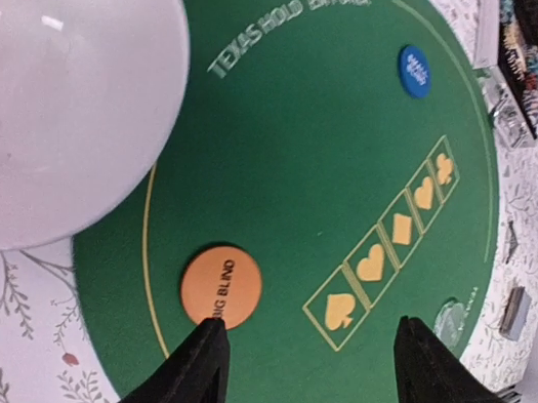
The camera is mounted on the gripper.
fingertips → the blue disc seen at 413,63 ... 269 mm
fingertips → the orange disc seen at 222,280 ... 100 mm
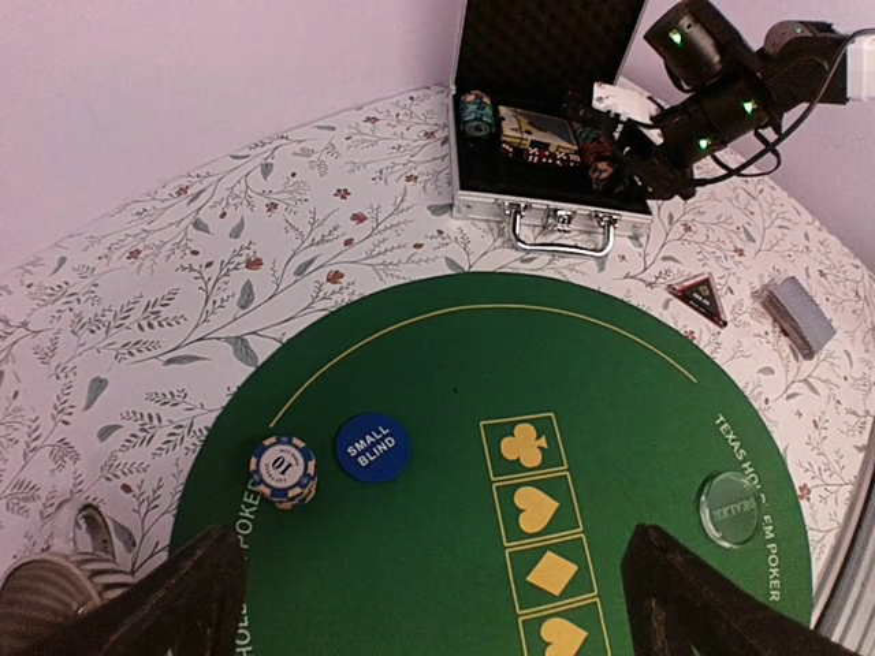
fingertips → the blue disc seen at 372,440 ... 209 mm
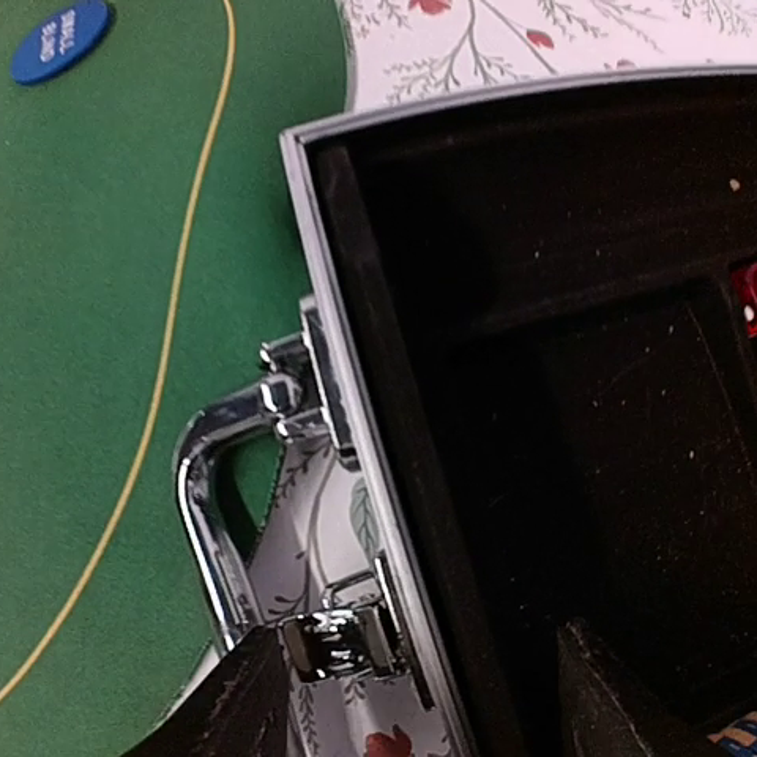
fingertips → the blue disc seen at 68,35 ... 244 mm
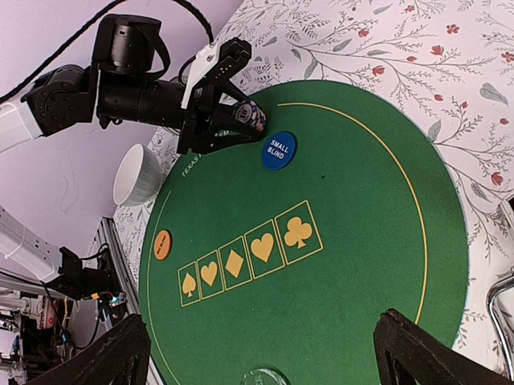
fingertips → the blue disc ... 249 mm
